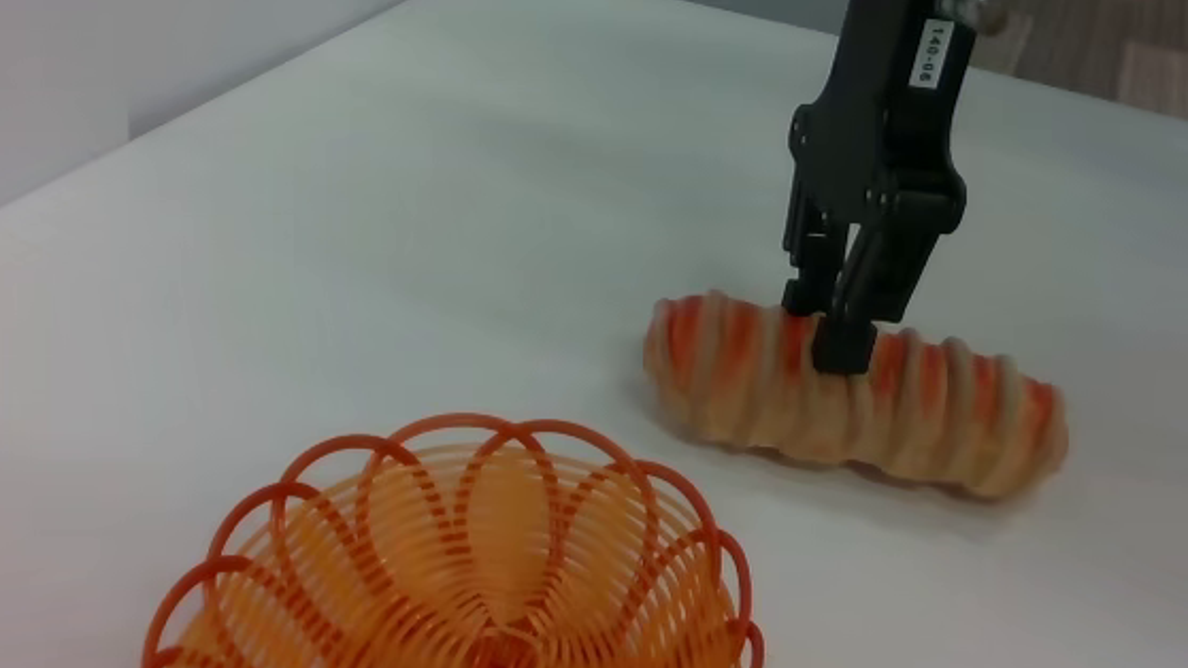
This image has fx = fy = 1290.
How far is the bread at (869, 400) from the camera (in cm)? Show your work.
Real size ≈ 13.6 cm
Endpoints: (643, 354), (1067, 440)
Size in pixels = sqrt((1067 - 643)^2 + (440 - 354)^2) = 433 px
Depth = focal length * real size / size in pixels = 1290 * 13.6 / 433 = 40.5 cm
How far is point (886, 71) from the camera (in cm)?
37.4
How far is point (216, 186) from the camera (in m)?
0.567
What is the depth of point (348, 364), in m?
0.459
